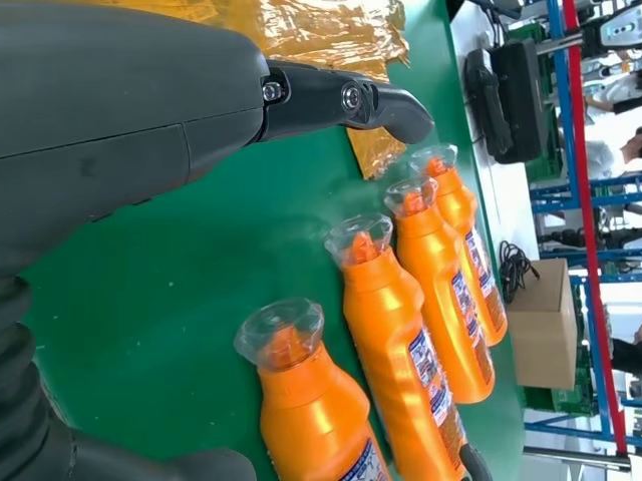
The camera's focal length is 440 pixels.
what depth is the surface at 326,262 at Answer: 40.0 cm.
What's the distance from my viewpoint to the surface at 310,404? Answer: 28.0 cm.
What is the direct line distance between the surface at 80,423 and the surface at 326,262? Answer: 23.9 cm.
